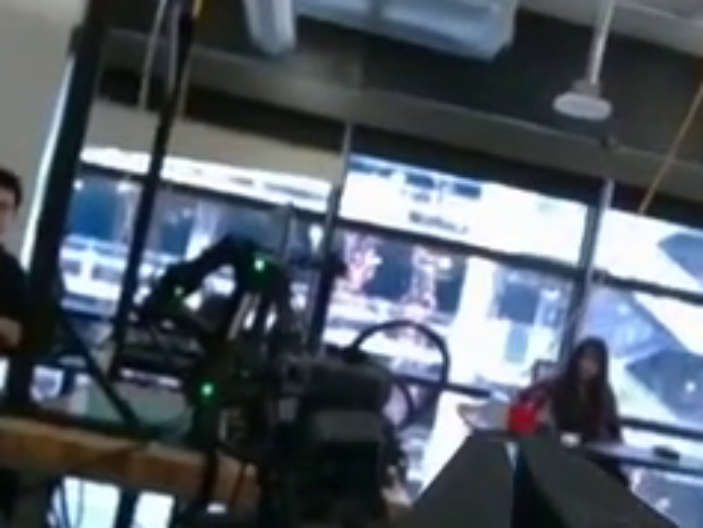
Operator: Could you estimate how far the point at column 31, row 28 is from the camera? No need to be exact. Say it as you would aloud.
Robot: twelve feet
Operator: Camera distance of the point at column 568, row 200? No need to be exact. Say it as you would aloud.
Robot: fifteen feet
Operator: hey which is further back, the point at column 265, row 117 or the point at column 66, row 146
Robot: the point at column 265, row 117
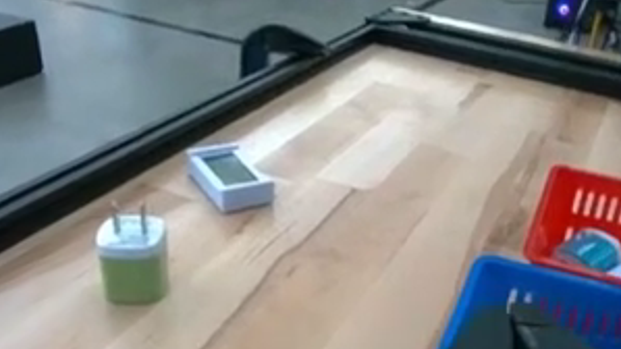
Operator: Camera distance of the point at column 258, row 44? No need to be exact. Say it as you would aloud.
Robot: two feet
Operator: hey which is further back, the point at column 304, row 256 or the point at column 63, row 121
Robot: the point at column 63, row 121
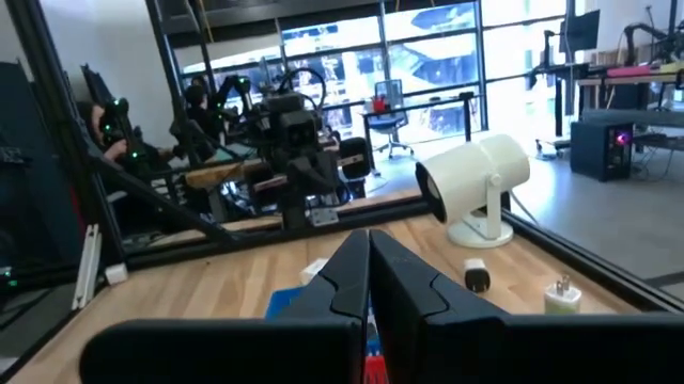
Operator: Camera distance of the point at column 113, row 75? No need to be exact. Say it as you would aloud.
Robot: eleven feet
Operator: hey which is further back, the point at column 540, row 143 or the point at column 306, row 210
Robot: the point at column 540, row 143
